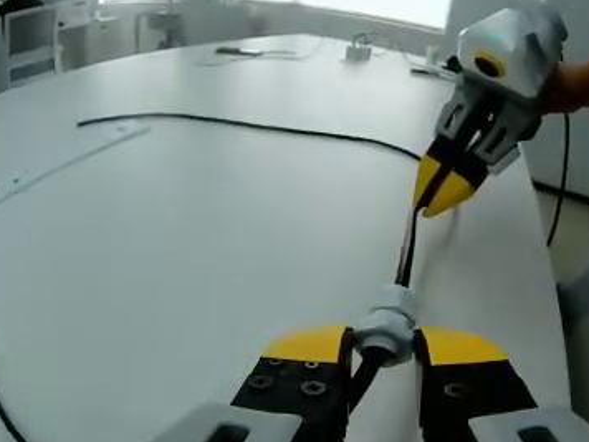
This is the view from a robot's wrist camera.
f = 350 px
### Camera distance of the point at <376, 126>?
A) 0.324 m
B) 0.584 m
B)

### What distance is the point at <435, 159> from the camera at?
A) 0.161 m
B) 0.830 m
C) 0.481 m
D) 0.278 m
D)

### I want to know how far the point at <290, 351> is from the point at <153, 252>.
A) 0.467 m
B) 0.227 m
B)

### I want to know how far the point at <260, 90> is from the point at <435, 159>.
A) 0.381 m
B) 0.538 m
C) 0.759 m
B)

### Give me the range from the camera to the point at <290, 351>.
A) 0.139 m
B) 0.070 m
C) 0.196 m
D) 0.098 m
D)

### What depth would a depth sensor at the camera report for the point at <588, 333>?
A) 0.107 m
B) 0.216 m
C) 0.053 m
B)

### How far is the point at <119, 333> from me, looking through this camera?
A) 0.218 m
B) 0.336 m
A)

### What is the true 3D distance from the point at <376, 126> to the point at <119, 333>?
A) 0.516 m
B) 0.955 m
A)

